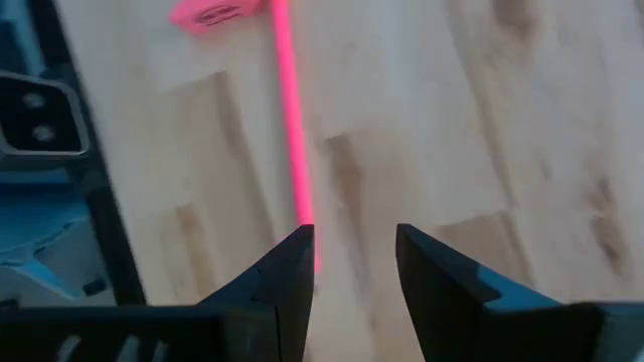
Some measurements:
- In the gripper's frame of reference, is the pink eraser @ (214, 15) up or down from the jaws' axis, and how much? No need to be exact.
- 0.08 m up
- The pink eraser @ (214, 15) sits on which side of the fingers, left or right?
- left
- How far away along the pointing direction is the pink eraser @ (214, 15) from the gripper fingertips? No need to be exact.
- approx. 0.11 m
